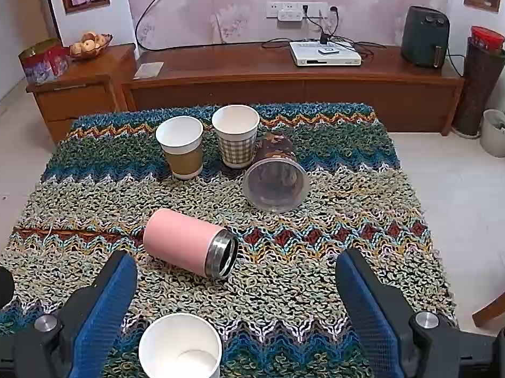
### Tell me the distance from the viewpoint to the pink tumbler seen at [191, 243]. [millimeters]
366 millimeters from the camera.

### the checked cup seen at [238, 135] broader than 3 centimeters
Yes.

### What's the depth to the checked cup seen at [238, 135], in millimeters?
Estimated at 483 millimeters.

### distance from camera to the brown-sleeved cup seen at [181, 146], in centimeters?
Approximately 47.3 centimeters.

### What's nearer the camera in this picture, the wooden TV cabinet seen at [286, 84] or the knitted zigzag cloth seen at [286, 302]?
Should be the knitted zigzag cloth.

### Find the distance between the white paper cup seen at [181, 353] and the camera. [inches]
That's 12.3 inches.

